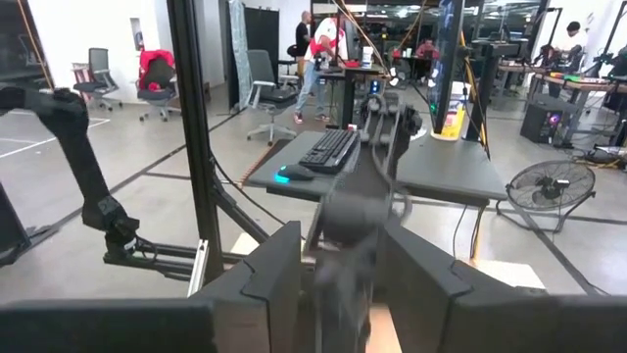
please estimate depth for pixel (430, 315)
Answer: About 0.07 m.
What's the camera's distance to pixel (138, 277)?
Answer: About 1.83 m.
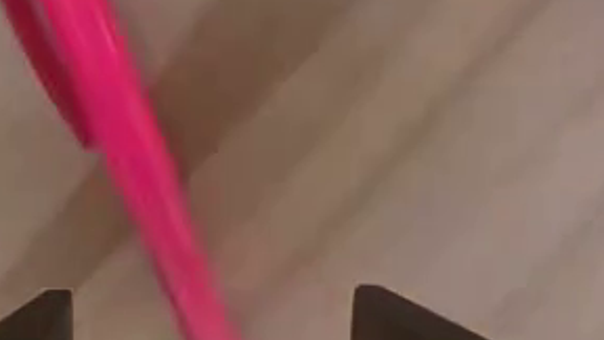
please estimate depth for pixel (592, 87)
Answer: About 0.14 m.
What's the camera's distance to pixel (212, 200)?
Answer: About 0.13 m.
